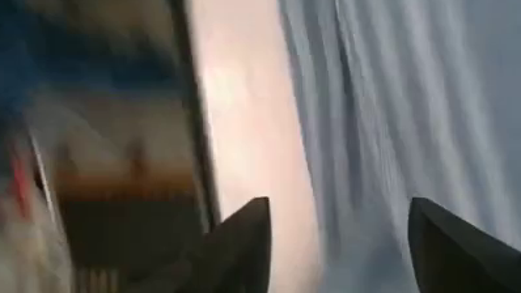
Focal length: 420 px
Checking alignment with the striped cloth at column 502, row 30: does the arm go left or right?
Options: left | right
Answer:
right
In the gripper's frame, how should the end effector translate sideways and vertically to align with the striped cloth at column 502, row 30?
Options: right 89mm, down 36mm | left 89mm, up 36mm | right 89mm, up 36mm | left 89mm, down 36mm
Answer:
right 89mm, up 36mm
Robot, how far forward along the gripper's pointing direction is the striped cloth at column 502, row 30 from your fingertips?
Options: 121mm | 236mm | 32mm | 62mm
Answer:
121mm
